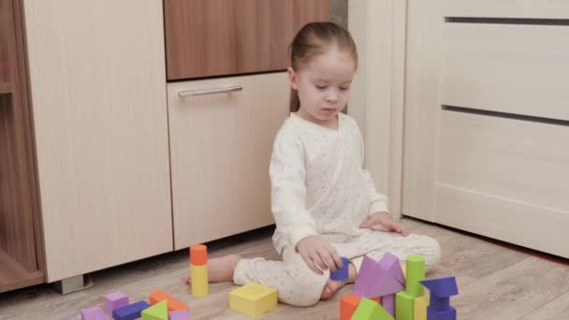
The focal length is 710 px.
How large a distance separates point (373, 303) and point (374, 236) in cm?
44

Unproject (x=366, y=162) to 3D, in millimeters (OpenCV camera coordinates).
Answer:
(219, 6, 1889)

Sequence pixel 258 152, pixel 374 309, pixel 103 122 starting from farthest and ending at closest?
pixel 258 152 → pixel 103 122 → pixel 374 309

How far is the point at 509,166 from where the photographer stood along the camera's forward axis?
168cm

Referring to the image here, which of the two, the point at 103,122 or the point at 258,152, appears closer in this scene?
the point at 103,122

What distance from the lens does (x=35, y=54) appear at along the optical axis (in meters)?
1.29

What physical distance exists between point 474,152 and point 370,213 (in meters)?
0.34

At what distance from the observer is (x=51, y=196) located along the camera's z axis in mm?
1352

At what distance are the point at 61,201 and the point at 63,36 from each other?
12.5 inches

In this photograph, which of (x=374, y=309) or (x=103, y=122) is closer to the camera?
(x=374, y=309)

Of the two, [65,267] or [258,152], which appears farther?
[258,152]

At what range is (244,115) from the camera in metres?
1.63

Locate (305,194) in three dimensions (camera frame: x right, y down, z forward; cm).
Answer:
(4, 7, 146)

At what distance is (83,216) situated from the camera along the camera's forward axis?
1405 millimetres

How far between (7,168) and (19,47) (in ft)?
0.95

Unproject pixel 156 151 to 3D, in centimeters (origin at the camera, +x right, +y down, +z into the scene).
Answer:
(-27, -2, 149)

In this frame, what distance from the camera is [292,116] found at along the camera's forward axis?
151cm

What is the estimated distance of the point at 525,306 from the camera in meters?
1.38

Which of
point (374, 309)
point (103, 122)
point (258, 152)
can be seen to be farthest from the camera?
point (258, 152)

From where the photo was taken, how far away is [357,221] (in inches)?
62.2

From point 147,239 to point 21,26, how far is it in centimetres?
51

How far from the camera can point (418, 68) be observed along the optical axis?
1827 mm

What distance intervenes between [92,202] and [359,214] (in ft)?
1.90
